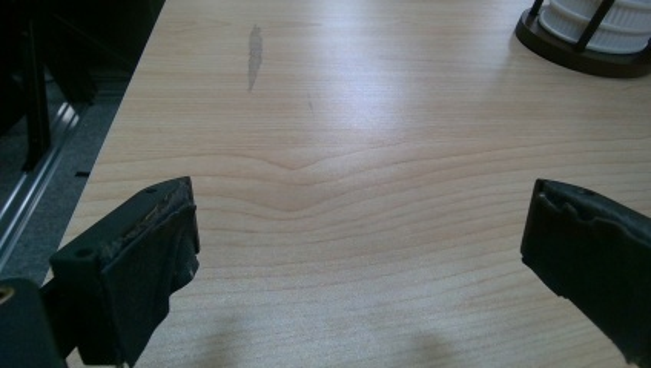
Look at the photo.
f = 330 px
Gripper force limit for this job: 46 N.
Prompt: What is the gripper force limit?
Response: 46 N

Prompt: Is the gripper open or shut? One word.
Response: Open

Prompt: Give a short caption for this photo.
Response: Robot gripper above a wooden tabletop

Prompt: So is the dark round holder at 584,57 further from the camera than 50 centimetres, would you say? Yes or no?
Response: No.

Prompt: what depth is the spot at 155,290 at
Report lengths in cm. Round it.
Response: Its depth is about 7 centimetres.

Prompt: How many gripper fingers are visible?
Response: Two gripper fingers are visible.

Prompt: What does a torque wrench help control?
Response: How tightly a fastener is turned

